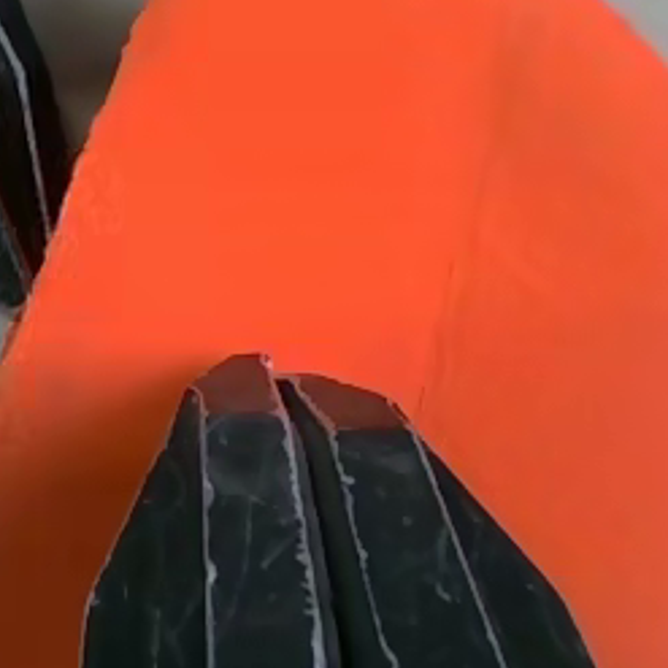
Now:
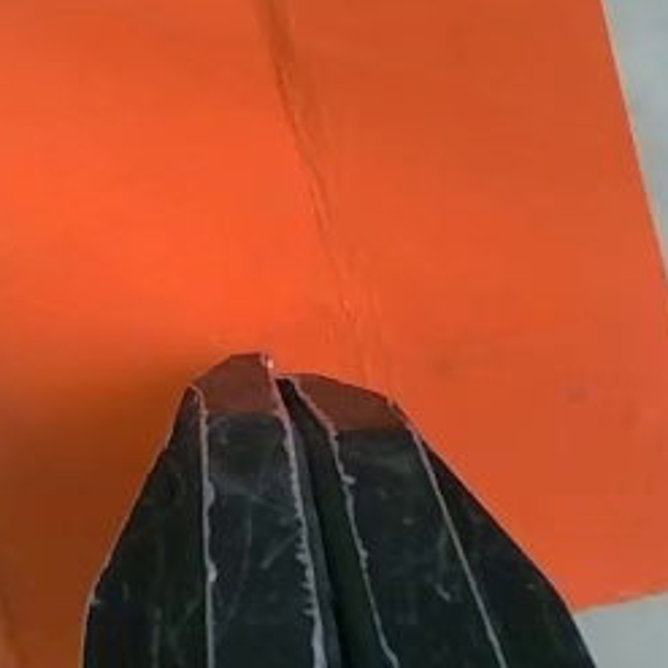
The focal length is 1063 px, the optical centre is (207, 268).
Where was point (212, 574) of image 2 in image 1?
on the gripper
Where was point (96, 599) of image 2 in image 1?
on the gripper
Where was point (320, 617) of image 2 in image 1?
on the gripper
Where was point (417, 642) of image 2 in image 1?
on the gripper
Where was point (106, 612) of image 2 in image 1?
on the gripper
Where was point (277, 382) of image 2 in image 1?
on the gripper
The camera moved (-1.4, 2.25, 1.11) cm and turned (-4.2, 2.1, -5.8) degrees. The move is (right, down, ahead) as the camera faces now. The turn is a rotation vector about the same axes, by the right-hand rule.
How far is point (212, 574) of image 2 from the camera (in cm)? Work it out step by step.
Same point in image 1: it moves with the camera, so can't triangulate
Depth ~ 6.5 cm
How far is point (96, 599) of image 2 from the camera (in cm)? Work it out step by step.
Same point in image 1: it moves with the camera, so can't triangulate
Depth ~ 6.9 cm
